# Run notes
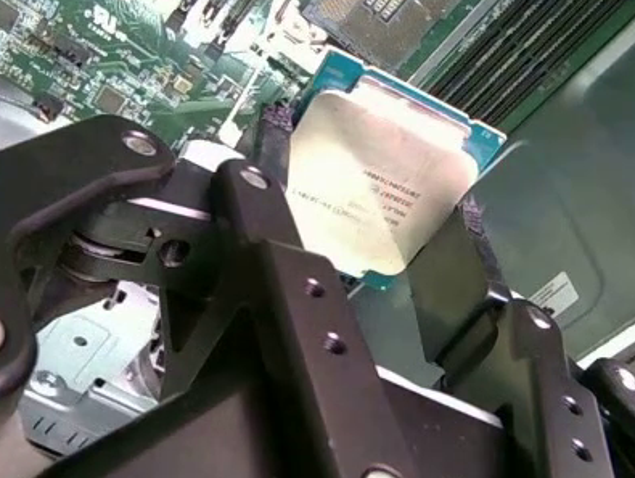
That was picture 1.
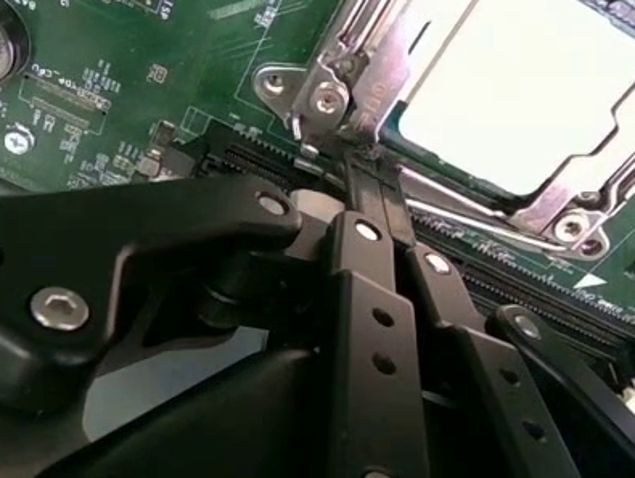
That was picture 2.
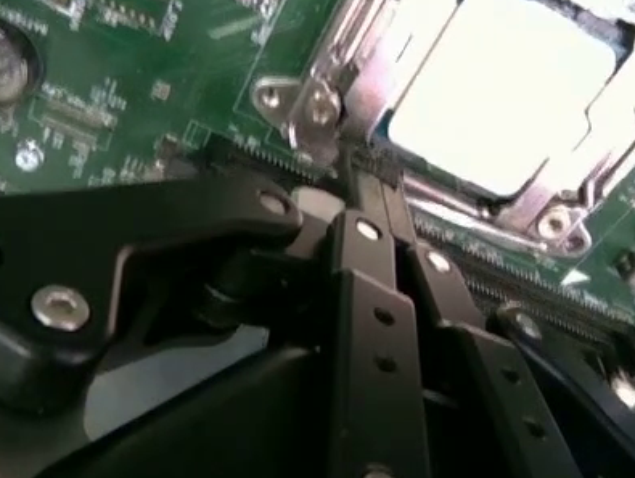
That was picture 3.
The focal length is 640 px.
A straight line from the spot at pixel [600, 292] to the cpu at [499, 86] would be 7.9 cm long.
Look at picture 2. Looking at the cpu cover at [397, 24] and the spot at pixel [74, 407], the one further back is the cpu cover at [397, 24].
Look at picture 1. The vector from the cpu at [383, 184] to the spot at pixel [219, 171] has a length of 4.8 cm.
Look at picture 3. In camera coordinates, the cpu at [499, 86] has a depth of 14.7 cm.
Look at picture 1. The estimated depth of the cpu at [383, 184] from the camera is 14.8 cm.
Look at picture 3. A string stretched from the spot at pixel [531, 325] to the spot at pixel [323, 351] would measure 5.1 cm.
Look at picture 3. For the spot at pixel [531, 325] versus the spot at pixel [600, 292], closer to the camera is the spot at pixel [531, 325].
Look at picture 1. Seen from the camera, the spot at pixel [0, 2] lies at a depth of 27.9 cm.
